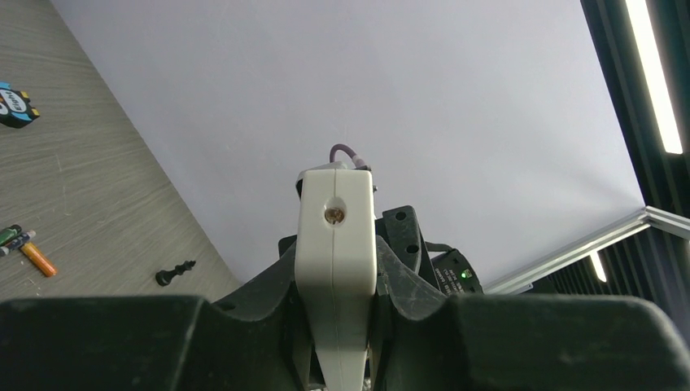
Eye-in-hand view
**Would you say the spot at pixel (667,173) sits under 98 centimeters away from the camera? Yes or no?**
No

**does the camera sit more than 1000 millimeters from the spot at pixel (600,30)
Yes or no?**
Yes

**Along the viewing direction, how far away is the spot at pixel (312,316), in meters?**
0.095

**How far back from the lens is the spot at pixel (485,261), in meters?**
0.863

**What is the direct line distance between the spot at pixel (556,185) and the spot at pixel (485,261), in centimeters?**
24.6

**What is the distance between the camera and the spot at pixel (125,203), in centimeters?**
56.9

